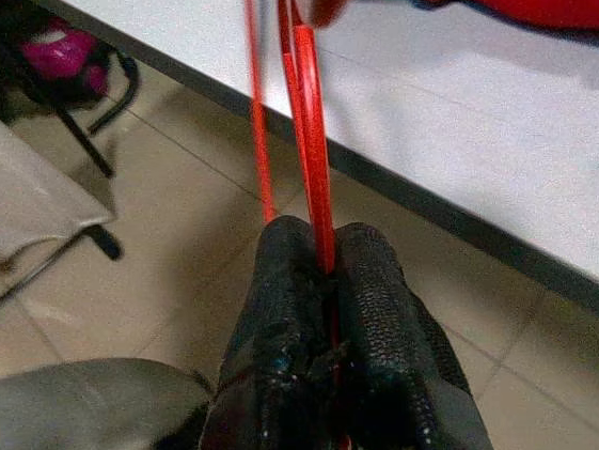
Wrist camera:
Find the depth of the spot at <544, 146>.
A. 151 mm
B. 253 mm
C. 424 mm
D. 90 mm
A
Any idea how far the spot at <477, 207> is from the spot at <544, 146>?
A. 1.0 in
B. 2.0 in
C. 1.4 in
C
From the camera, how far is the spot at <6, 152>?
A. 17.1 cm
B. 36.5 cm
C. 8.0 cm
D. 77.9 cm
D
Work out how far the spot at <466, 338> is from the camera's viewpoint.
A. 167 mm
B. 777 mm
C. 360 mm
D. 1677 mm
B
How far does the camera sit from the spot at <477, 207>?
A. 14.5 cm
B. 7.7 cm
A
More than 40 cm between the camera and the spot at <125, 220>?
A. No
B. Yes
B
